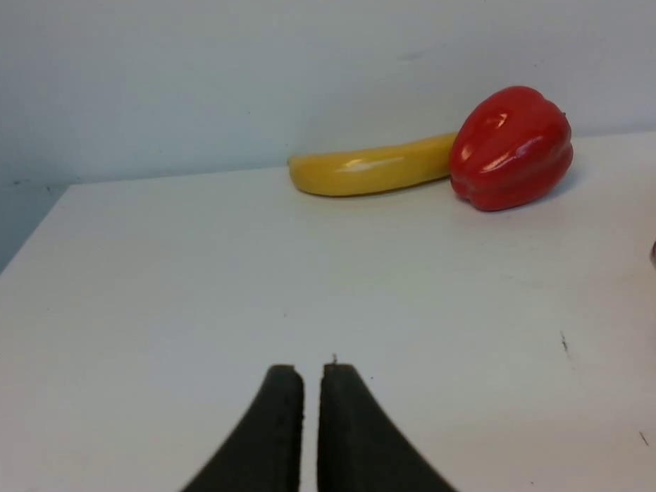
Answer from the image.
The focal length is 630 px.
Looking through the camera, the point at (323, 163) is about 495 mm away.
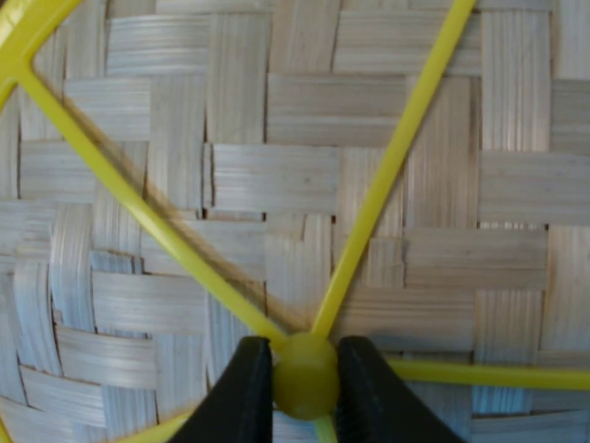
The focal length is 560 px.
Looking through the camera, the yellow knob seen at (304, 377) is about 104 mm away.
